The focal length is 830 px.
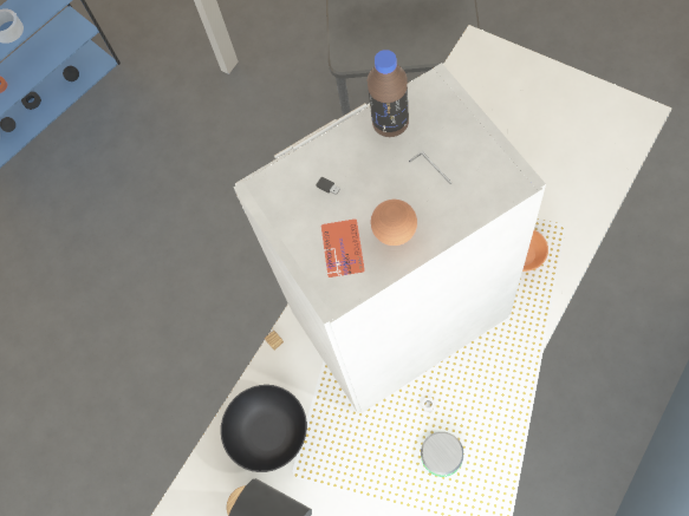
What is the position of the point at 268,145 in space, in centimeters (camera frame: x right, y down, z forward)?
(-25.8, -38.2, 283.5)

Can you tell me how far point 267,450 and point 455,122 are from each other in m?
0.809

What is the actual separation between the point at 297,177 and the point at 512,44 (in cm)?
99.0

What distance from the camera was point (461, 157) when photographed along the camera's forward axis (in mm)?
1258

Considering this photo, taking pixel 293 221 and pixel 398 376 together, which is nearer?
pixel 293 221

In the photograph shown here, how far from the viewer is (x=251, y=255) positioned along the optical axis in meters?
2.683

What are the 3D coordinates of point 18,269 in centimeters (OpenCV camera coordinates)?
(-107.6, 3.9, 274.3)

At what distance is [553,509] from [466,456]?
772mm

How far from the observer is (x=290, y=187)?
4.154 feet

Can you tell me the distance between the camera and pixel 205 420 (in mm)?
2488

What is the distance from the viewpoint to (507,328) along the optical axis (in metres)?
1.762

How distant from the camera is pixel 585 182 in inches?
73.86

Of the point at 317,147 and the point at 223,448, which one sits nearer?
the point at 317,147

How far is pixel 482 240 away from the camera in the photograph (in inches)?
49.57

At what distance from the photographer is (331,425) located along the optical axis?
1.719 metres

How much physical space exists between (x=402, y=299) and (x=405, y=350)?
270 millimetres

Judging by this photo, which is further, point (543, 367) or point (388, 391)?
point (543, 367)
